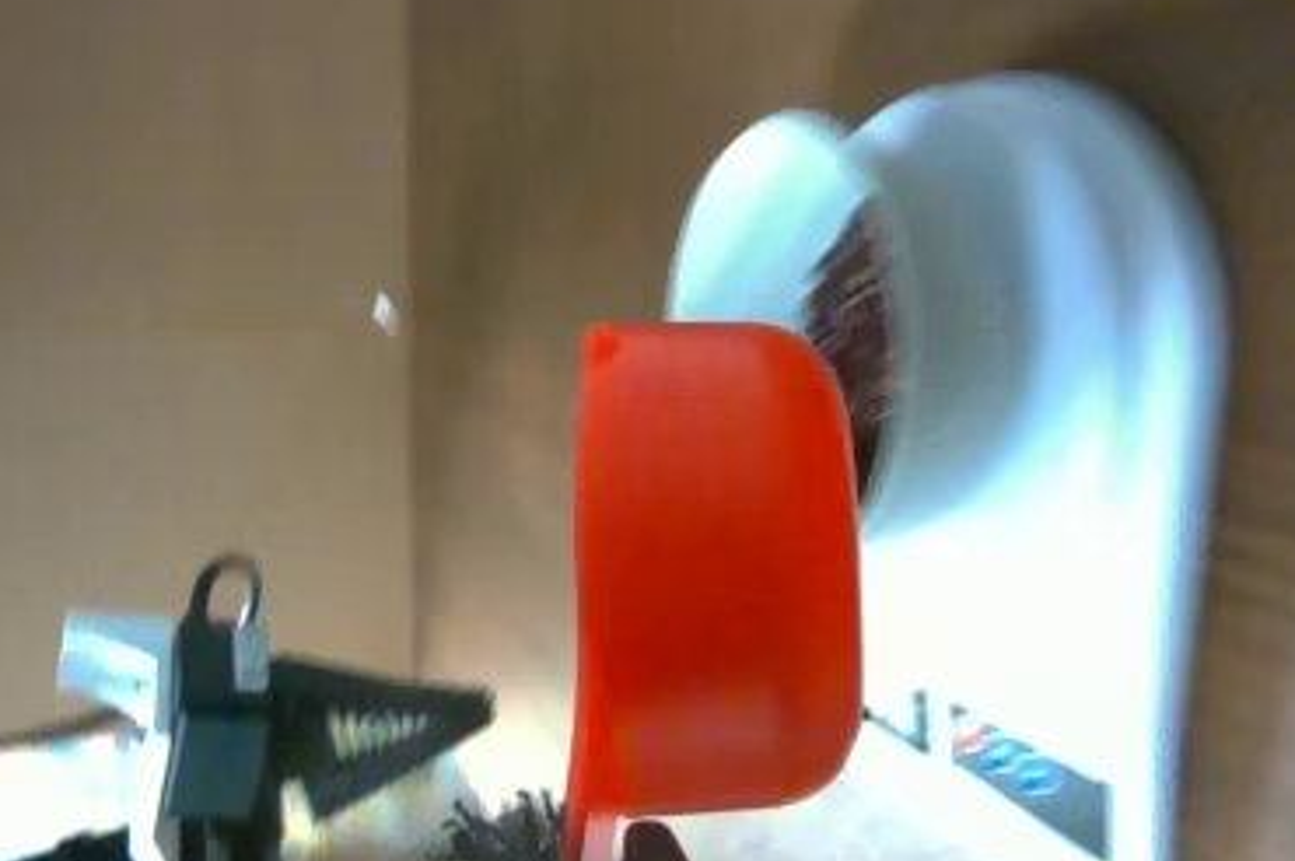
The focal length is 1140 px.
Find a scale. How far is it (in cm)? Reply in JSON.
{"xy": [1037, 498], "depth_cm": 27.9}
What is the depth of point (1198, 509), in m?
0.271
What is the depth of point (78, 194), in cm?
97.2
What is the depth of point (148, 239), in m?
0.998
